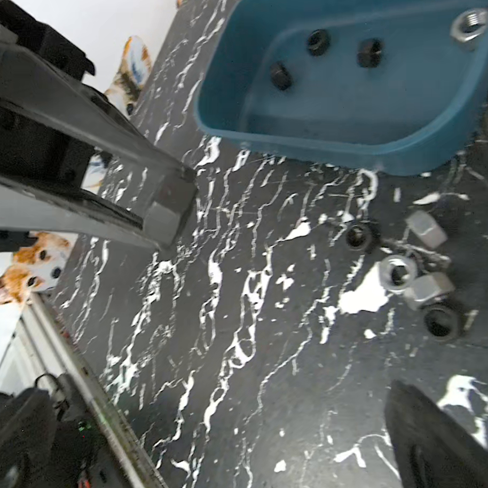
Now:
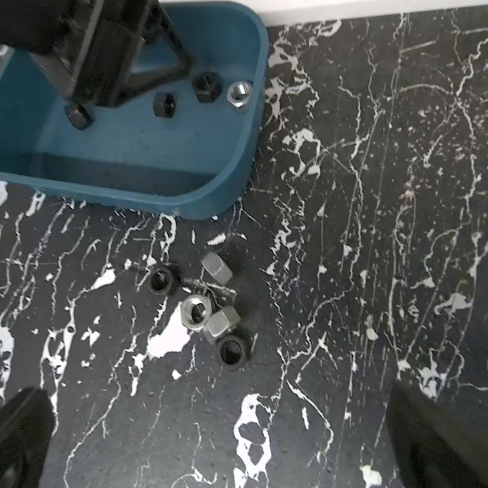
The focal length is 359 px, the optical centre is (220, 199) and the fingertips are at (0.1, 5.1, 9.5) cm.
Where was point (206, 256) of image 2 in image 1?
[412, 216]
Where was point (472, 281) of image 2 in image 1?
out of view
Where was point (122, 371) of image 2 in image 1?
[313, 319]
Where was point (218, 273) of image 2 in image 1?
[426, 235]
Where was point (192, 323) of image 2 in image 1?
[391, 285]
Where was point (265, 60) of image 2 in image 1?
out of view
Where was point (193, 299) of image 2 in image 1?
[394, 259]
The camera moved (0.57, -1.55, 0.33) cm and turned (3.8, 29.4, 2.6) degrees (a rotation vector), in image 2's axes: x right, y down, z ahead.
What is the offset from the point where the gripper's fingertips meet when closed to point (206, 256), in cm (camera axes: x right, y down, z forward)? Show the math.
Same point in image 1: (412, 216)
Lens distortion: small, but non-square pixels can throw off triangulation
Depth ≈ 25.7 cm
Right of the camera ≈ -1.0 cm
Down from the camera ≈ 3.8 cm
From the fingertips = (right, down, depth) - fingertips = (-1.0, 3.8, 25.7) - (0.1, 5.1, 9.5) = (-1.1, -1.3, 16.2) cm
Is that point where the fingertips would close? no
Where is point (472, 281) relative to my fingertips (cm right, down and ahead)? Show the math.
Same point in image 1: out of view, so can't triangulate
Depth ≈ 22.8 cm
Right of the camera ≈ 16.0 cm
Down from the camera ≈ 4.8 cm
From the fingertips = (right, down, depth) - fingertips = (16.0, 4.8, 22.8) - (0.1, 5.1, 9.5) = (15.9, -0.3, 13.3) cm
Is that point where the fingertips would close? no
